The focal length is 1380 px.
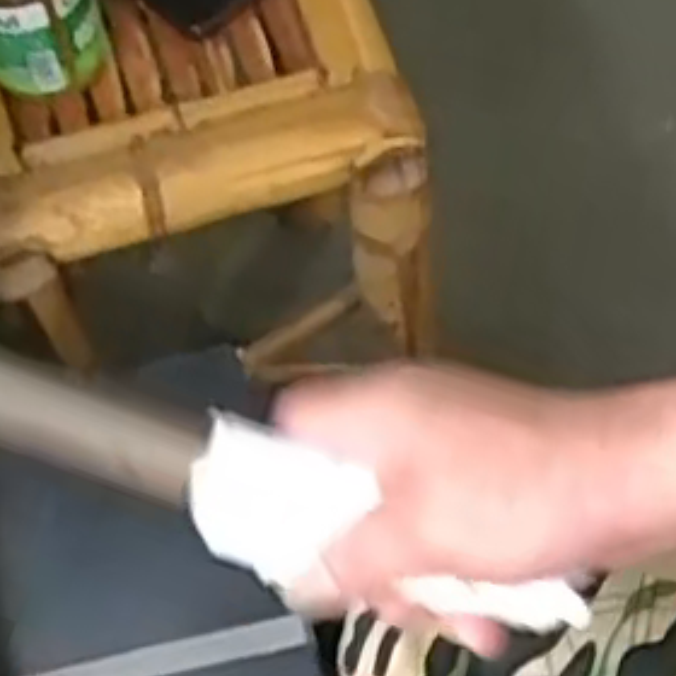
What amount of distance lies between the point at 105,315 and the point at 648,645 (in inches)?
33.65

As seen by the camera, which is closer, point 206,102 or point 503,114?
point 206,102

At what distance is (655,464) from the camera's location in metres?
0.381

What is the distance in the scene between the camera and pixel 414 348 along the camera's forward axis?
40.31 inches

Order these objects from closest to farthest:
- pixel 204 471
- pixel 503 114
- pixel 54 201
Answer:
pixel 204 471 < pixel 54 201 < pixel 503 114

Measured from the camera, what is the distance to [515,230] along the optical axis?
1.526 meters

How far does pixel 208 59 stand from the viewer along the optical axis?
0.843 m

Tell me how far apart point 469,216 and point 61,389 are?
3.679ft

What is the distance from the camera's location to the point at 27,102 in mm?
831

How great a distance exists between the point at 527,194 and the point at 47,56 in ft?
2.697

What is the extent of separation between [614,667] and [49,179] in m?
0.413

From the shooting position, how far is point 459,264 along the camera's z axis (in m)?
1.532

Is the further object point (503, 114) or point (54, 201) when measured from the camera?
point (503, 114)

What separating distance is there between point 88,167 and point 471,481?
1.498 ft

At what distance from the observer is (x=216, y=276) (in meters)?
1.358

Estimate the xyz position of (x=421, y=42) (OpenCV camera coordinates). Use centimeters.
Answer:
(8.9, -31.0, 148.5)

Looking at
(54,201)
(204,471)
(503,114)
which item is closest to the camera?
(204,471)

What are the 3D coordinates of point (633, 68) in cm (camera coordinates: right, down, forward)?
(31.2, -28.2, 147.4)

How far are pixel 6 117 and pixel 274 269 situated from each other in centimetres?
58.7

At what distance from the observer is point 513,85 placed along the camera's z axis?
1.491m

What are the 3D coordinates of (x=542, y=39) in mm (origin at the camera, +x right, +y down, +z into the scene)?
(215, -311, 1475)

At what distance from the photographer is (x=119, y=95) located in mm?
851

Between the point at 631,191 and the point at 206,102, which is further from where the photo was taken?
the point at 631,191
